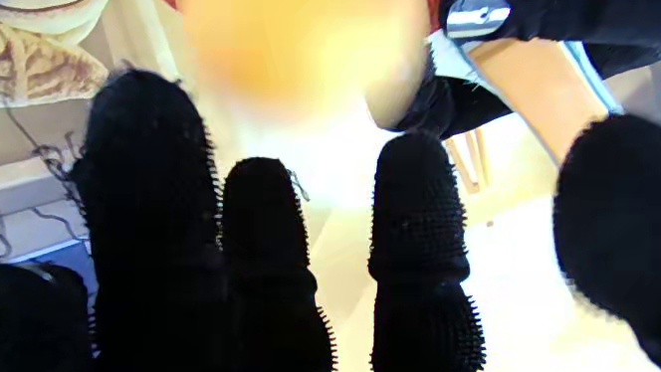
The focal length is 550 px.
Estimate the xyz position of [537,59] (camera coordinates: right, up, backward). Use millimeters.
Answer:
(60, 36, -169)

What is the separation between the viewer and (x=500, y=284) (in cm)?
66.2

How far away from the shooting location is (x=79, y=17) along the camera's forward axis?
1.563 feet

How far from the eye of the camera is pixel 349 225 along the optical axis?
1.869 ft

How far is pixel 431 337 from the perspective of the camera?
10.5 cm

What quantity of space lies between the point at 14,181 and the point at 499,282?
52.9 centimetres

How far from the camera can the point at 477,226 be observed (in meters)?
0.659

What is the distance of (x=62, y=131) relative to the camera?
1.477 ft

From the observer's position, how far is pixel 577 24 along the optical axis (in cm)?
14.0

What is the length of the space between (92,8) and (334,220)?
0.298 metres

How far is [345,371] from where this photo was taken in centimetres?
53.1

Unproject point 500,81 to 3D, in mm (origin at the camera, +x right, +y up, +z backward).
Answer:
(51, 31, -173)

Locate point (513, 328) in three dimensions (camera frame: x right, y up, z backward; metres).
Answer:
(0.219, -0.174, -0.658)

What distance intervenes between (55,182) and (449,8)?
1.313ft

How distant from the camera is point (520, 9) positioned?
137mm

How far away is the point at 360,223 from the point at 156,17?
282 millimetres
